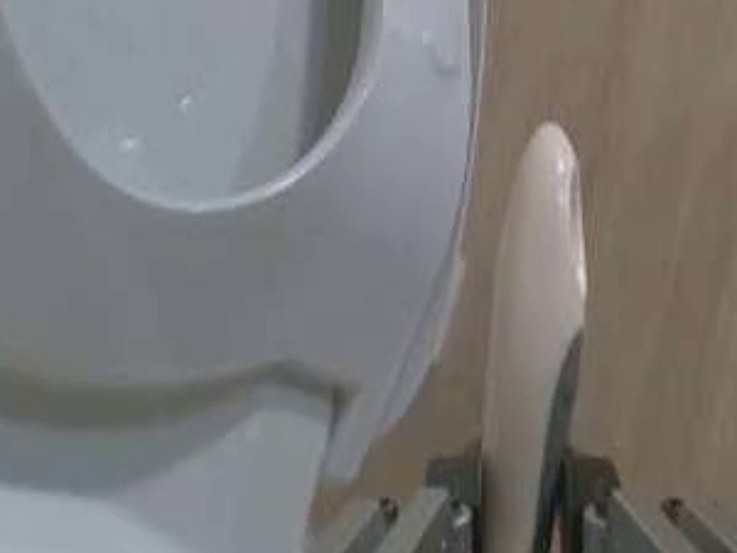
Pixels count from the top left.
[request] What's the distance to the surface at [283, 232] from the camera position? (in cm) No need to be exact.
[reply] 41 cm
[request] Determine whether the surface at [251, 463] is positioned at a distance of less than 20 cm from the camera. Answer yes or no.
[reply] No
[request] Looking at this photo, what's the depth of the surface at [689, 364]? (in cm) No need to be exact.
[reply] 67 cm
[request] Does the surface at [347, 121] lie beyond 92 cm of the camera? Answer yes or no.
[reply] No
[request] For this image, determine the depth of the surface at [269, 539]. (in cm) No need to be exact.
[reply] 46 cm
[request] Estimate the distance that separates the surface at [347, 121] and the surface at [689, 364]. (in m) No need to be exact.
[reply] 0.40 m
